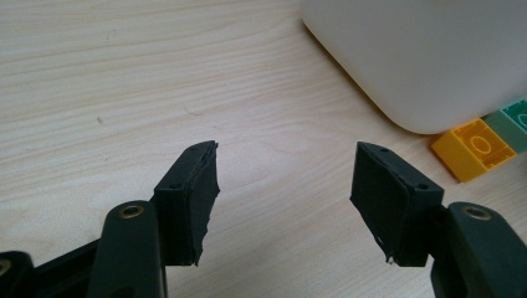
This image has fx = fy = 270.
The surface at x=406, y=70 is 4.4 cm above the table.
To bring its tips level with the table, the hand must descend 4.5 cm.
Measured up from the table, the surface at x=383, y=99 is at 1.7 cm.
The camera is 14.3 cm above the table.
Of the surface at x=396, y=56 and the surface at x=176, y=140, the surface at x=396, y=56 is higher.
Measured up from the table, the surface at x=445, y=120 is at 2.8 cm.
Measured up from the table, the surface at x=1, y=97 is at 0.0 cm.
